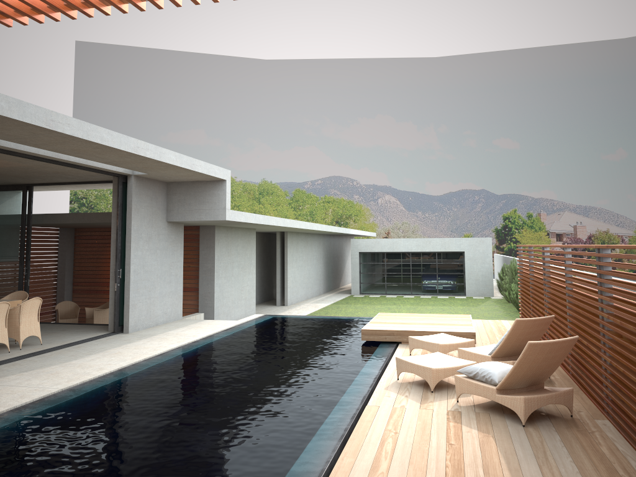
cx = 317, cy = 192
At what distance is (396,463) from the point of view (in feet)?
14.6

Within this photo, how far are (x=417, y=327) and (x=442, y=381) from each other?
9.87ft

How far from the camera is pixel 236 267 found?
1693 centimetres

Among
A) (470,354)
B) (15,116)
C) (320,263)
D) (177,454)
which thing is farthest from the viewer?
(320,263)

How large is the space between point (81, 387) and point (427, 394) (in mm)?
4306

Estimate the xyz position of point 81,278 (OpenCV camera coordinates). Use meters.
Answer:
(-7.21, 2.62, 16.70)

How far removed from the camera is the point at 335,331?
1128cm

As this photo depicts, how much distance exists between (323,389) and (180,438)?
7.19 feet

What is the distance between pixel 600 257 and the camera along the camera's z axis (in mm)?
5697

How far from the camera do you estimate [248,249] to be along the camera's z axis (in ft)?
58.9

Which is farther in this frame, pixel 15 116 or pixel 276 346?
pixel 276 346

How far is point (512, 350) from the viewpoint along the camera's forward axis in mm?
7261

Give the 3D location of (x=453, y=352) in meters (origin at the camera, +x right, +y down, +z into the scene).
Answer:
(2.21, 2.62, 8.99)

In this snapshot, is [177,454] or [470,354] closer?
[177,454]

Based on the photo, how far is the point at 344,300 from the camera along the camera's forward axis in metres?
24.6

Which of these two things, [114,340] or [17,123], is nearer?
[17,123]

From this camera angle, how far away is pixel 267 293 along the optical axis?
79.0ft

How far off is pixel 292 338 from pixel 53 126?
5.81 metres

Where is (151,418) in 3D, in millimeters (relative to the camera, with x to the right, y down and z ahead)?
(-1726, 2337, 5679)

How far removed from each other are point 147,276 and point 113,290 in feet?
2.65

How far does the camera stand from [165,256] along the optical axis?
1273cm

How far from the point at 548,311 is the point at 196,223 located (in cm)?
864

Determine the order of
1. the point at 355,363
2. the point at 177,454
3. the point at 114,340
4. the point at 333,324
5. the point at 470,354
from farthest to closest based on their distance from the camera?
1. the point at 333,324
2. the point at 114,340
3. the point at 355,363
4. the point at 470,354
5. the point at 177,454
